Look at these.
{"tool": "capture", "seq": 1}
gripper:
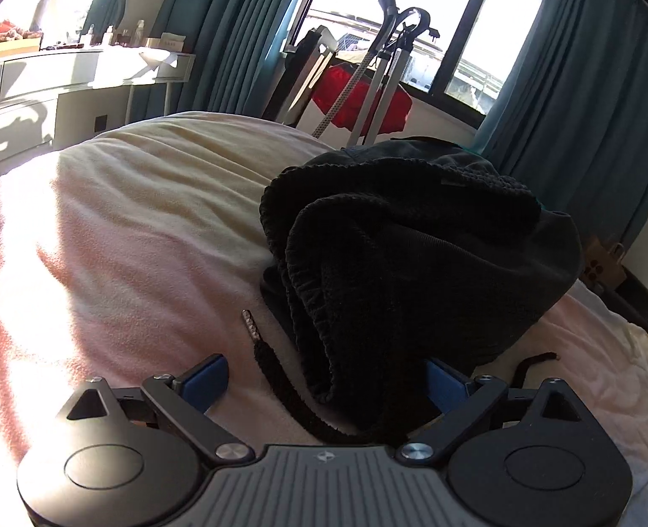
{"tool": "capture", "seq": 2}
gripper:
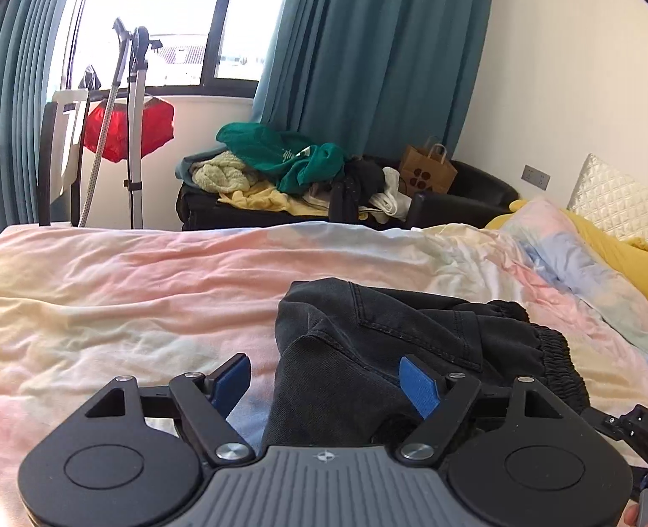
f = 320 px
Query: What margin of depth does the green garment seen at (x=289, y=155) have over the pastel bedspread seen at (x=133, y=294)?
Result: 1038 mm.
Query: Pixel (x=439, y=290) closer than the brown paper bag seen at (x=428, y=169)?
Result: Yes.
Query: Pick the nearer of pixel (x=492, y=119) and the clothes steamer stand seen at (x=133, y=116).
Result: The clothes steamer stand seen at (x=133, y=116).
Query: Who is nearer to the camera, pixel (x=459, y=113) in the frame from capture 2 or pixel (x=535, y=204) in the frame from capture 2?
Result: Pixel (x=535, y=204) in the frame from capture 2.
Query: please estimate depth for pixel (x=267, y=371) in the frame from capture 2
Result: 308 mm.
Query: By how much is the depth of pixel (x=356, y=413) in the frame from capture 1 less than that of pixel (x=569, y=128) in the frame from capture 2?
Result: 950 mm.
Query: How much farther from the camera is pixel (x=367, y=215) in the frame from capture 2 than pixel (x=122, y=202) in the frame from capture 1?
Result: 1070 mm.
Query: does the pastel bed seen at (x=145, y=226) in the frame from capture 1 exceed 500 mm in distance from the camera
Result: No.
